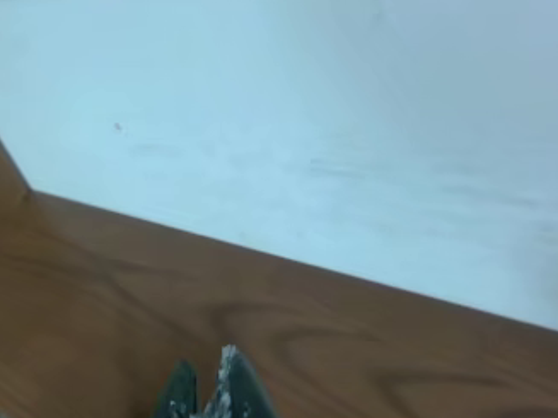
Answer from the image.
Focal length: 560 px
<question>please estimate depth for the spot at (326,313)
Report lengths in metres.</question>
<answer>About 0.585 m.</answer>
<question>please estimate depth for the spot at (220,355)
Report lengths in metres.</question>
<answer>About 0.573 m.</answer>
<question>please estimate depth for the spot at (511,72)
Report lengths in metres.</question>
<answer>About 0.382 m.</answer>
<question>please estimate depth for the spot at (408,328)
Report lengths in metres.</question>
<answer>About 0.549 m.</answer>
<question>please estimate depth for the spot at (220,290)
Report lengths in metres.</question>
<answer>About 0.644 m.</answer>
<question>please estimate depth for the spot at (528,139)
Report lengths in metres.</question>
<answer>About 0.406 m.</answer>
